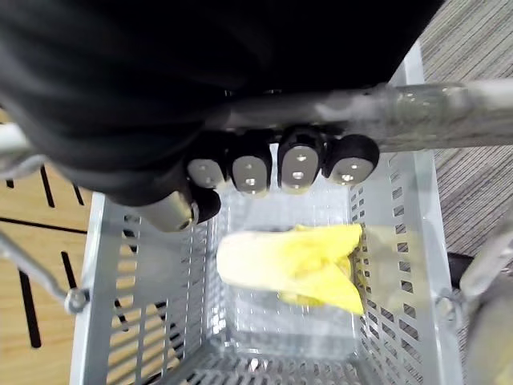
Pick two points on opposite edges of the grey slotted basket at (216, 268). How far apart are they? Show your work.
Real span ~ 24.7 cm
Opposite edges: (83, 268), (447, 268)
Apparent span = 447 - 83 = 364 px
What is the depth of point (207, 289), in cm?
34.7
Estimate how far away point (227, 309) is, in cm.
34.2
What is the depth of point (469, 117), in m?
0.073
